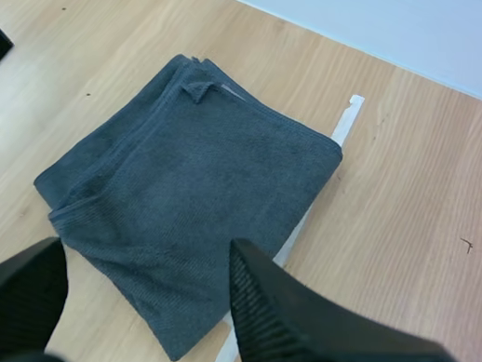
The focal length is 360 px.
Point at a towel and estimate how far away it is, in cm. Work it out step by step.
Pixel: (187, 180)
Opposite edges: (103, 273), (278, 113)
Size in the image = √((278 - 103)² + (273 - 113)²) = 237 px
Physical size ≈ 20.0 cm
Depth = focal length × physical size / size in the image = 360 × 20.0 / 237 = 30.4 cm
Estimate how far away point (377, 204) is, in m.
0.31
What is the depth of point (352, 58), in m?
0.38
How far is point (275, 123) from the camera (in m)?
0.32
